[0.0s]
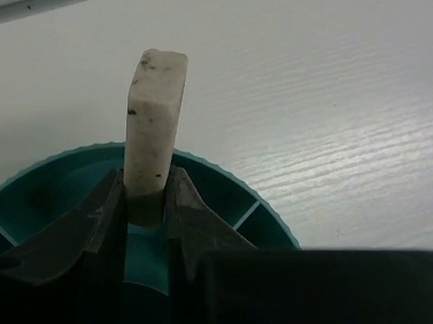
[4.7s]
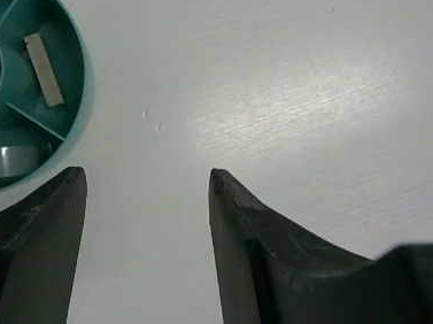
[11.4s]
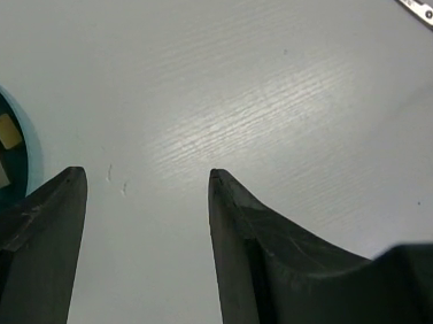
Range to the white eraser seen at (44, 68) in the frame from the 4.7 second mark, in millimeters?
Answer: Close to 299 millimeters.
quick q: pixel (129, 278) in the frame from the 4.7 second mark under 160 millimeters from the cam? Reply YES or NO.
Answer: NO
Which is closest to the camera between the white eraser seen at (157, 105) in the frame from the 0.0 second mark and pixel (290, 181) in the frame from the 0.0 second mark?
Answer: The nearer one is the white eraser seen at (157, 105) in the frame from the 0.0 second mark.
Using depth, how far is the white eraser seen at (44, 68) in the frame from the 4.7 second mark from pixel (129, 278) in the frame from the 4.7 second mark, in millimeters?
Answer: Estimated: 182 millimeters.
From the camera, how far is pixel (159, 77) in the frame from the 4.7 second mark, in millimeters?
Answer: It's about 368 millimeters away.
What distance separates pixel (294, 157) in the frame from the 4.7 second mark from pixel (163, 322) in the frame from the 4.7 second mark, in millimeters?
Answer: My estimate is 175 millimeters.
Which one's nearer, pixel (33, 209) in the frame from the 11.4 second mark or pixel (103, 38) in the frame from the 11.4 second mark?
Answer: Pixel (33, 209) in the frame from the 11.4 second mark is closer.
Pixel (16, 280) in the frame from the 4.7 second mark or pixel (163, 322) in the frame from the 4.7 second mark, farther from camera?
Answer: I think pixel (163, 322) in the frame from the 4.7 second mark.
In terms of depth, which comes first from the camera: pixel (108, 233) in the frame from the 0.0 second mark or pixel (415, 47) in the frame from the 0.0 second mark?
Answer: Closer: pixel (108, 233) in the frame from the 0.0 second mark
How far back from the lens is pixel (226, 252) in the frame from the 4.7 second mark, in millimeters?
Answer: About 110 millimeters from the camera.
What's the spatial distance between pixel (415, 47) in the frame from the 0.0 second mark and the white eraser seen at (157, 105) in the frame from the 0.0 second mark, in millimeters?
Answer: 233 millimeters
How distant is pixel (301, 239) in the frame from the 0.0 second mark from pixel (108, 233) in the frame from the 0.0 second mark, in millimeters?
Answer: 191 millimeters or so.
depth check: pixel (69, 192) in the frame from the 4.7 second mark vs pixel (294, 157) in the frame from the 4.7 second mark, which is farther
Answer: Pixel (294, 157) in the frame from the 4.7 second mark, by depth.
